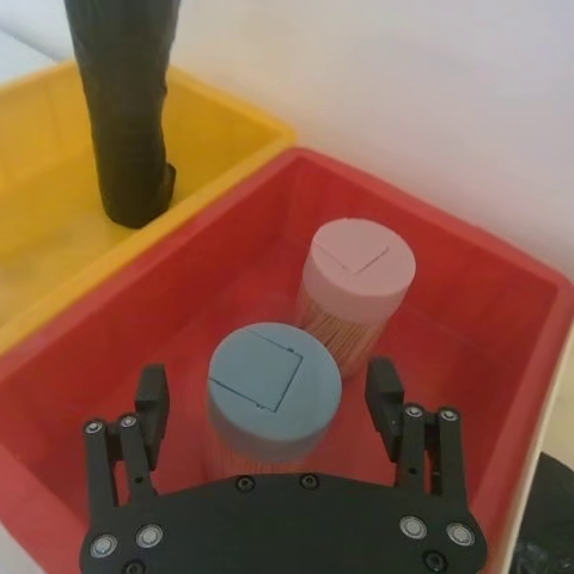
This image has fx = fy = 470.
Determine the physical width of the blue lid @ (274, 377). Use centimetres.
The blue lid @ (274, 377) is approximately 4.6 cm in width.

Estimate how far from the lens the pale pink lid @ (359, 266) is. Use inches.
The pale pink lid @ (359, 266) appears at a camera distance of 8.2 in.

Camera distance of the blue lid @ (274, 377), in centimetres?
From where the picture was taken, the blue lid @ (274, 377) is about 16.6 cm away.

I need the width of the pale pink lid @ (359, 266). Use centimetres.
For the pale pink lid @ (359, 266), the width is 4.5 cm.

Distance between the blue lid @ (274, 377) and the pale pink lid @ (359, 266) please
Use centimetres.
The blue lid @ (274, 377) and the pale pink lid @ (359, 266) sit about 7.2 cm from each other.

